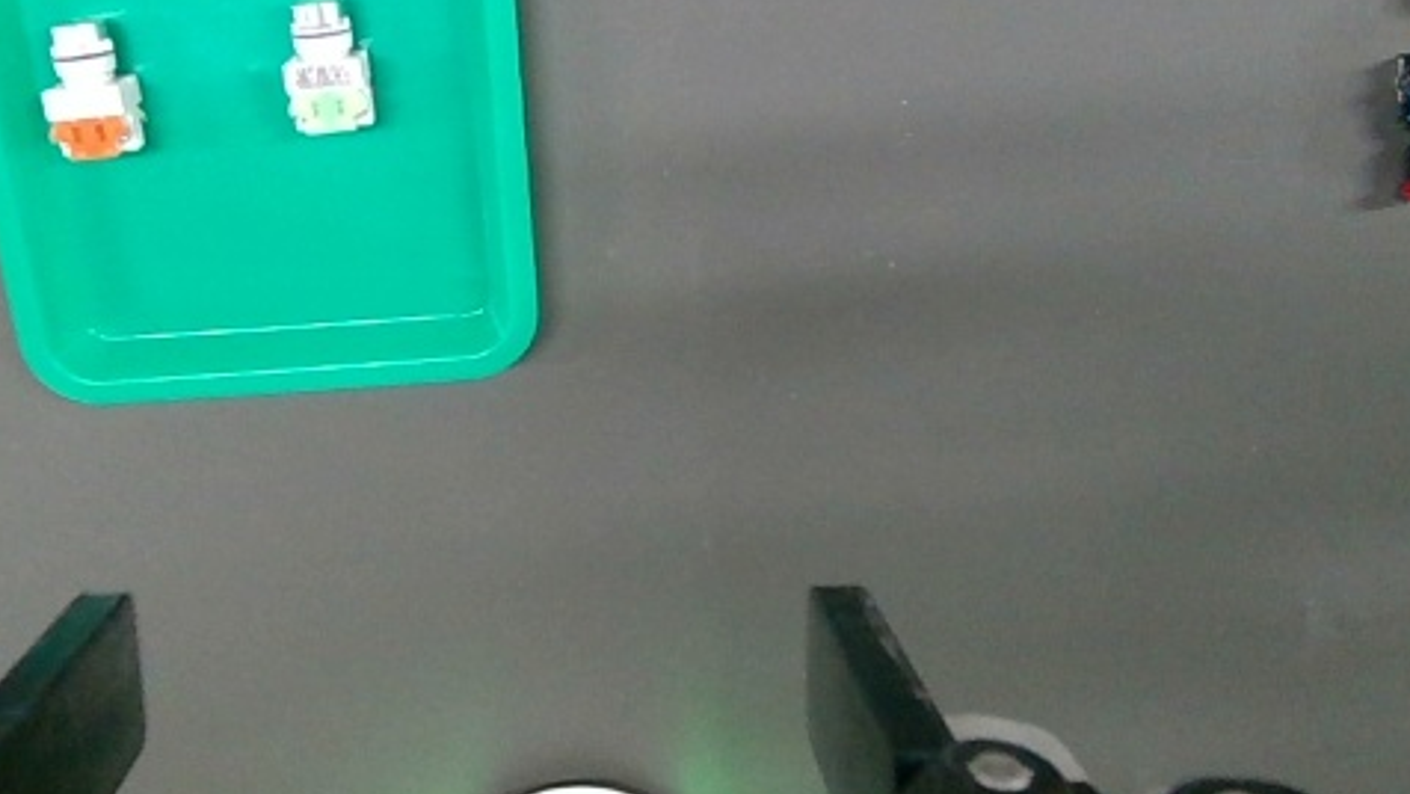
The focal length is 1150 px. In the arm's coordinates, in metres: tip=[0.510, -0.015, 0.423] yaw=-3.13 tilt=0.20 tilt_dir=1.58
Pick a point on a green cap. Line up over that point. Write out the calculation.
Green cap: at (327, 75)
Spot straight below the gripper: (527, 121)
Offset right in the image ≈ -0.093 m
Offset up in the image ≈ 0.026 m
Image right, in the arm's axes = (cos(yaw), sin(yaw)) = (cos(-3.13), sin(-3.13)) = (-1.000, -0.012)
Image up, in the arm's axes = (-sin(yaw), cos(yaw)) = (0.012, -1.000)
Move = offset right · image right + offset up · image up = -0.093 · (-1.000, -0.012) + 0.026 · (0.012, -1.000) = (0.093, -0.025) m
Goal = tip + move = (0.510, -0.015) + (0.093, -0.025) = (0.603, -0.040) m
Length of the move = √(0.093² + (-0.025)²) = 0.096 m
Lined up to begin with (within 0.02 m)? 0.096 ≥ 0.02, so no
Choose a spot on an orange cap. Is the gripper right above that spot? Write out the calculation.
Orange cap: at (93, 90)
Spot straight below the gripper: (527, 121)
Offset right in the image ≈ -0.205 m
Offset up in the image ≈ 0.022 m
Image right, in the arm's axes = (cos(yaw), sin(yaw)) = (cos(-3.13), sin(-3.13)) = (-1.000, -0.012)
Image up, in the arm's axes = (-sin(yaw), cos(yaw)) = (0.012, -1.000)
Move = offset right · image right + offset up · image up = -0.205 · (-1.000, -0.012) + 0.022 · (0.012, -1.000) = (0.205, -0.020) m
Goal = tip + move = (0.510, -0.015) + (0.205, -0.020) = (0.715, -0.035) m
Length of the move = √(0.205² + (-0.020)²) = 0.206 m
Lined up (within 0.02 m)? 0.206 ≥ 0.02, so no
